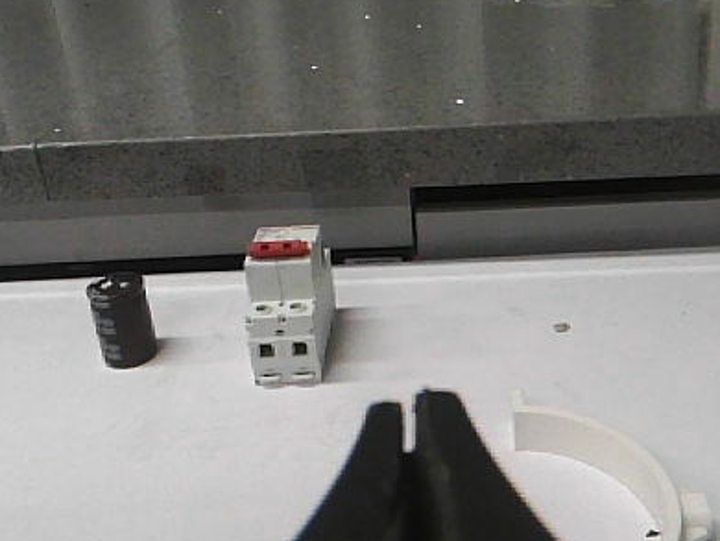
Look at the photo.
Is the small black cylinder within a radius of 800 millimeters around the gripper fingertips? Yes or no?
yes
